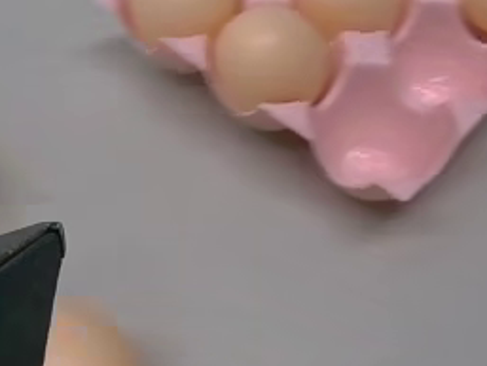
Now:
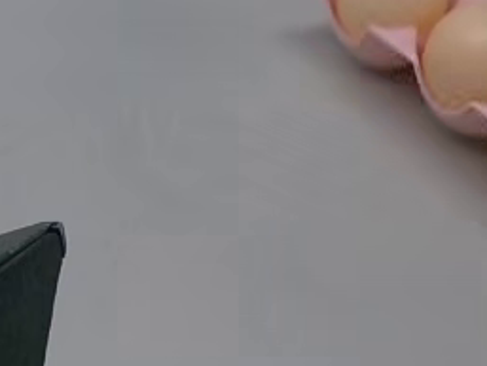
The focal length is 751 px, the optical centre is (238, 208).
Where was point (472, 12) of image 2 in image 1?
[254, 17]
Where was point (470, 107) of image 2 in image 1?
[259, 108]
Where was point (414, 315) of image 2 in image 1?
[227, 311]
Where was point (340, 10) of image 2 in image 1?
[134, 21]
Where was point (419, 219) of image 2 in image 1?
[227, 217]
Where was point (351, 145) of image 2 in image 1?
[158, 153]
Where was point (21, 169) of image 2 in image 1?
out of view
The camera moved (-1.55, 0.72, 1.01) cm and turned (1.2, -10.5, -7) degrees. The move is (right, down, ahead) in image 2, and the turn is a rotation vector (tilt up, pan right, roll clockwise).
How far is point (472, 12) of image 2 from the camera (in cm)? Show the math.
Match in image 1: (254, 17)
Lens distortion: small
With the camera's turn undone = (254, 17) rotated by (-1.2, 10.5, 7) degrees = (416, 41)
Disparity in x = 416 - 472 = -56 px
Pixels from centre = 416 - 238 = 178 px
Depth = (focal length * move right - pixels from centre * move ahead) / disparity = (751 * (-1.55) - 178 * 1.01) / (-56) = (-1164.05 - 179.78) / (-56) = -1343.83 / (-56) = 24.0 cm
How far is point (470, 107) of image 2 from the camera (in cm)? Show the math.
Match in image 1: (259, 108)
Lens distortion: small
With the camera's turn undone = (259, 108) rotated by (-1.2, 10.5, 7) degrees = (410, 134)
Disparity in x = 410 - 470 = -60 px
Pixels from centre = 410 - 238 = 172 px
Depth = (focal length * move right - pixels from centre * move ahead) / disparity = (751 * (-1.55) - 172 * 1.01) / (-60) = (-1164.05 - 173.72) / (-60) = -1337.77 / (-60) = 22.3 cm
